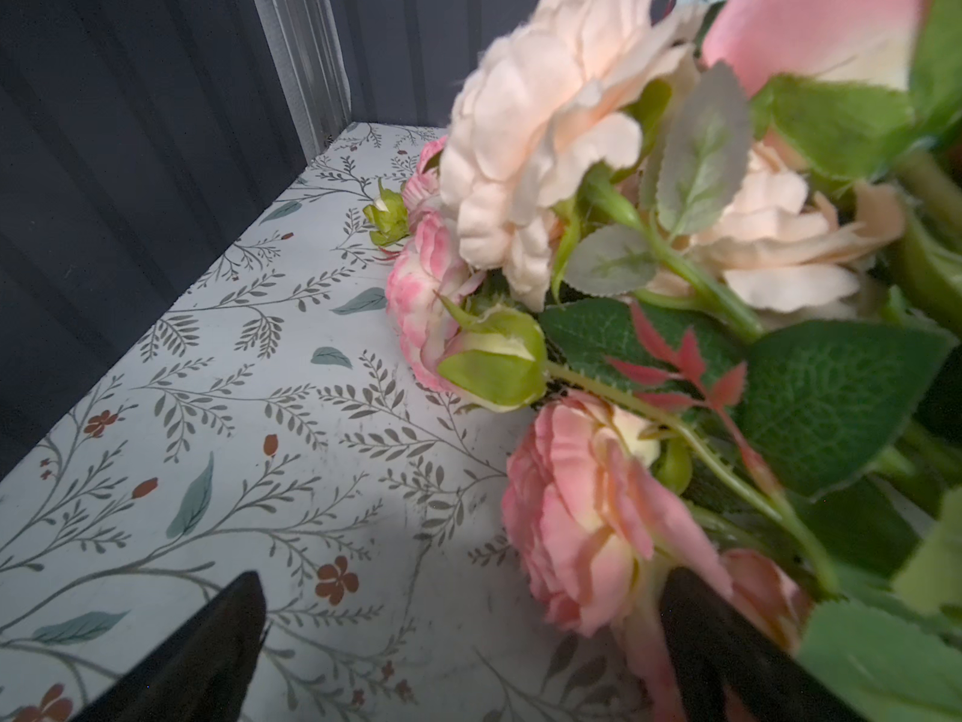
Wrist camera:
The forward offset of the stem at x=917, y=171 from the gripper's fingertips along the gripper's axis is 30mm.
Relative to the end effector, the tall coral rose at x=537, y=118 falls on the right.
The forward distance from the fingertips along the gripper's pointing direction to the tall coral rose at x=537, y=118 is 35mm.
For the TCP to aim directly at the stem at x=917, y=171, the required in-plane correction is 96mm right and 83mm up.
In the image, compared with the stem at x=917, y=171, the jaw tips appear lower.
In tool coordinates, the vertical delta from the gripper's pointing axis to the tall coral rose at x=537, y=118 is 92mm up.
